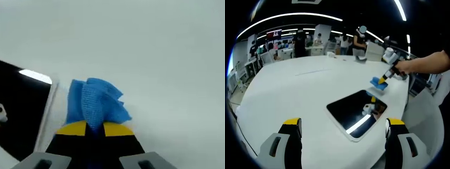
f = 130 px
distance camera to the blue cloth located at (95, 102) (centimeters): 10.6
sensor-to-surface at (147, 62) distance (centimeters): 19.0
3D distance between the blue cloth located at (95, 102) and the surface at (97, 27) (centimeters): 15.3
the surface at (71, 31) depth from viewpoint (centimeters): 20.6
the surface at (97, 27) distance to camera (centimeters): 20.7
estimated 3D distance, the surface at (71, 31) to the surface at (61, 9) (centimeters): 7.4
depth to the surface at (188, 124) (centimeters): 16.7
